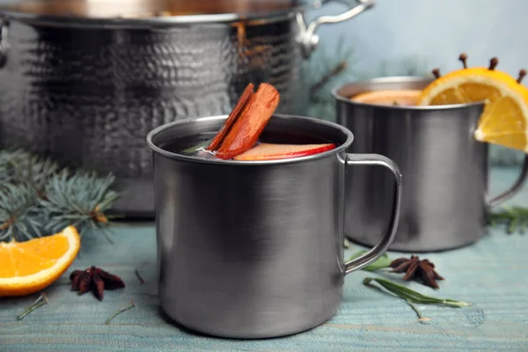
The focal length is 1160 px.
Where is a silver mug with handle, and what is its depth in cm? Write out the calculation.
Pixel: (256, 232)
Endpoints: (159, 264), (400, 183)
Size in pixels = sqrt((400 - 159)^2 + (264 - 183)^2) = 254 px
Actual size: about 10.4 cm
Distance = focal length * actual size / size in pixels = 1160 * 10.4 / 254 = 47.5 cm
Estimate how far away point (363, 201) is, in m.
0.57
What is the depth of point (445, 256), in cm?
56.6
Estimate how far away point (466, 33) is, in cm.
75.7
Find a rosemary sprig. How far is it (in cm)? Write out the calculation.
Pixel: (414, 294)
Endpoints: (363, 280), (469, 305)
Size in pixels = sqrt((469 - 363)^2 + (305 - 280)^2) = 109 px
Actual size: about 4.8 cm
Distance = focal length * actual size / size in pixels = 1160 * 4.8 / 109 = 51.1 cm
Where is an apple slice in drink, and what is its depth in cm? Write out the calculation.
Pixel: (282, 151)
Endpoints: (233, 157), (334, 147)
Size in pixels = sqrt((334 - 233)^2 + (157 - 147)^2) = 101 px
Actual size: about 4.4 cm
Distance = focal length * actual size / size in pixels = 1160 * 4.4 / 101 = 50.5 cm
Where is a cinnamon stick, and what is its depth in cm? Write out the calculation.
Pixel: (250, 122)
Endpoints: (224, 159), (274, 87)
Size in pixels = sqrt((274 - 224)^2 + (159 - 87)^2) = 88 px
Actual size: about 3.9 cm
Distance = focal length * actual size / size in pixels = 1160 * 3.9 / 88 = 51.4 cm
